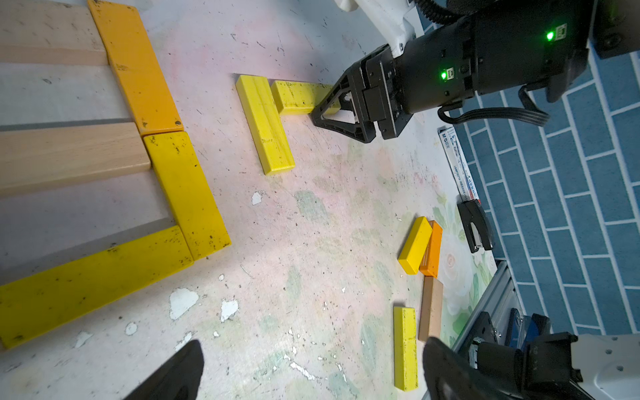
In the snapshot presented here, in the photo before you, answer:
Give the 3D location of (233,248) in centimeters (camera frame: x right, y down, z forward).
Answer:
(-6.8, 2.8, 19.4)

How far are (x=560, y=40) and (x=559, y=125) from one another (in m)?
0.50

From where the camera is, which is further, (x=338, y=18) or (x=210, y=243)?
(x=338, y=18)

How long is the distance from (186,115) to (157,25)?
0.244 feet

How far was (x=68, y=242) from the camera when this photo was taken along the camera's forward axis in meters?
0.14

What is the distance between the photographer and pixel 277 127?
0.731 feet

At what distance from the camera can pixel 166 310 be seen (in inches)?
6.30

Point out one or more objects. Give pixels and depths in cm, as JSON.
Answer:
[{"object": "orange plank", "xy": [134, 66], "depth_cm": 16.2}, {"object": "yellow plank", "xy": [186, 194], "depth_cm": 16.7}, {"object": "corner plank", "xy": [94, 280], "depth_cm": 13.1}]

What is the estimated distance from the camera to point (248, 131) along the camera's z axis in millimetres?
219

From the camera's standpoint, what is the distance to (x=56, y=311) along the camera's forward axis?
12.1cm

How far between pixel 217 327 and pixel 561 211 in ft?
2.31

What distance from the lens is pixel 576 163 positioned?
46.0 centimetres

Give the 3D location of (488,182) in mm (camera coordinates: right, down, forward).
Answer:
(449, -77, 573)

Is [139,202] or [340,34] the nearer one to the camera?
[139,202]

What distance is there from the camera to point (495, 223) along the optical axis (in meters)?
0.58

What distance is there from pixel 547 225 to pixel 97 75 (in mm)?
787

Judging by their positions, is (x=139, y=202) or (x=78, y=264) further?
(x=139, y=202)

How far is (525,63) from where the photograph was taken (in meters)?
0.14
